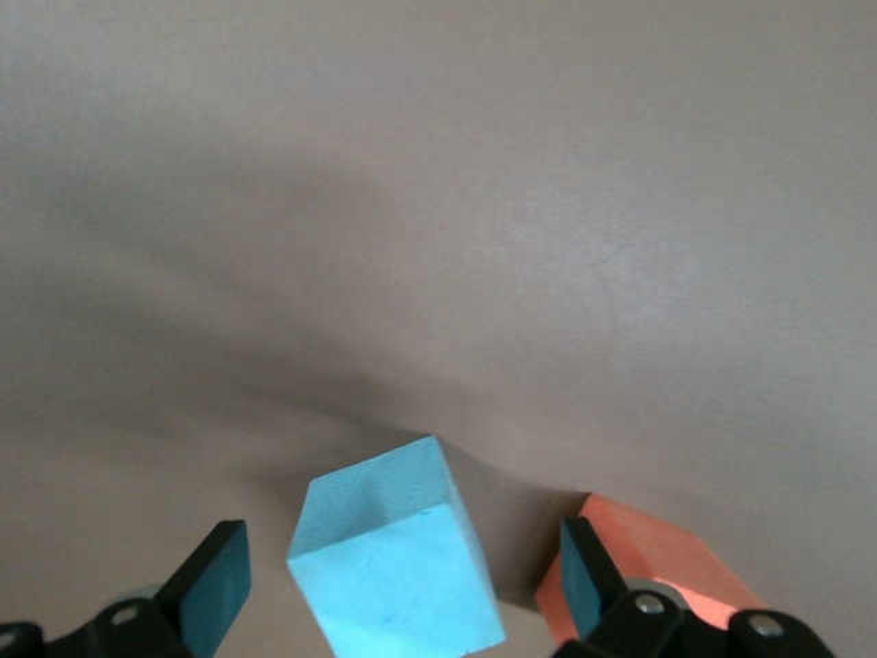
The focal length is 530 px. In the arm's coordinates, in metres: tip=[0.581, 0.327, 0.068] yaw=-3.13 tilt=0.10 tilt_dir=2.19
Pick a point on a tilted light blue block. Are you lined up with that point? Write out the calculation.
Tilted light blue block: pixel (395, 562)
Going straight down, the gripper lands at: (406, 458)
Gap right in the picture ≈ -0.004 m
Gap up in the picture ≈ -0.022 m
Picture right, in the arm's axes = (cos(yaw), sin(yaw)) = (cos(-3.13), sin(-3.13)) = (-1.000, -0.012)
Picture up, in the arm's axes = (-sin(yaw), cos(yaw)) = (0.012, -1.000)
Move = gap right × picture right + gap up × picture up = -0.004 × (-1.000, -0.012) + (-0.022) × (0.012, -1.000) = (0.004, 0.022) m
Target = tip + move = (0.581, 0.327) + (0.004, 0.022) = (0.585, 0.349) m
Length of the move = √(0.004² + 0.022²) = 0.022 m
Lined up (within 0.02 m)? 0.022 ≥ 0.02, so no
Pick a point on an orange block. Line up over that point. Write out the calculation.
Orange block: pixel (644, 565)
Going straight down, the gripper lands at: (406, 458)
Gap right in the picture ≈ 0.088 m
Gap up in the picture ≈ -0.033 m
Picture right, in the arm's axes = (cos(yaw), sin(yaw)) = (cos(-3.13), sin(-3.13)) = (-1.000, -0.012)
Picture up, in the arm's axes = (-sin(yaw), cos(yaw)) = (0.012, -1.000)
Move = gap right × picture right + gap up × picture up = 0.088 × (-1.000, -0.012) + (-0.033) × (0.012, -1.000) = (-0.088, 0.032) m
Target = tip + move = (0.581, 0.327) + (-0.088, 0.032) = (0.493, 0.359) m
Length of the move = √((-0.088)² + 0.032²) = 0.094 m
Lined up to begin with (within 0.02 m)? 0.094 ≥ 0.02, so no
